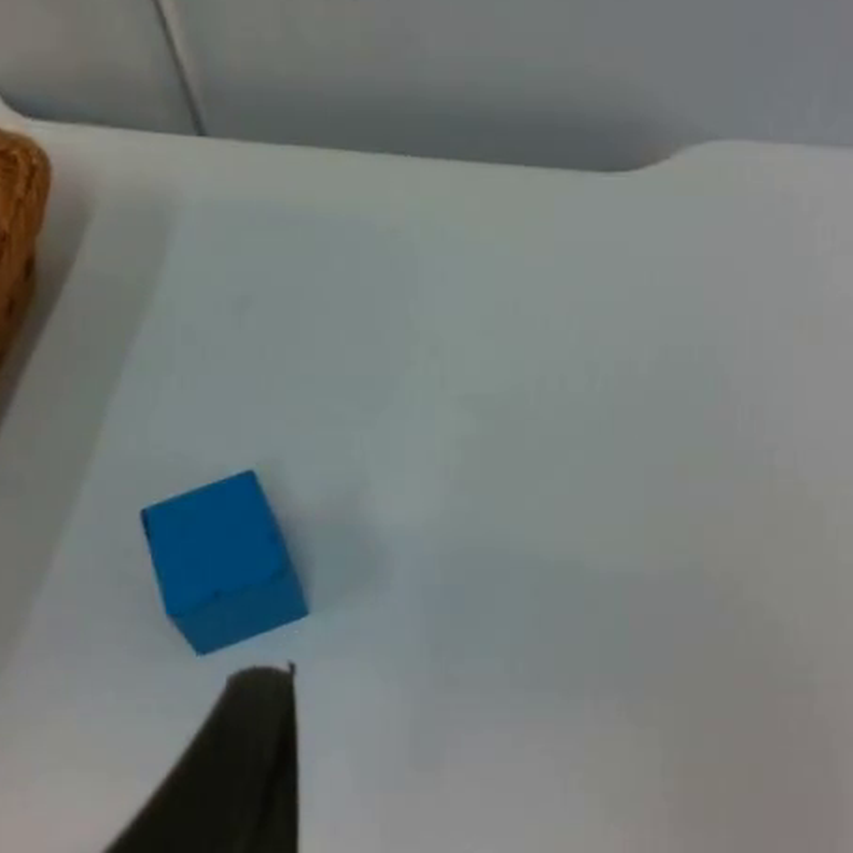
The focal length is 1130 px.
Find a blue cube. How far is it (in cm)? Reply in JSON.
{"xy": [219, 553], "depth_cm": 44.6}
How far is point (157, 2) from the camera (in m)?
0.60
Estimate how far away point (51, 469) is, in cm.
53.4
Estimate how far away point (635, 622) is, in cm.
45.8
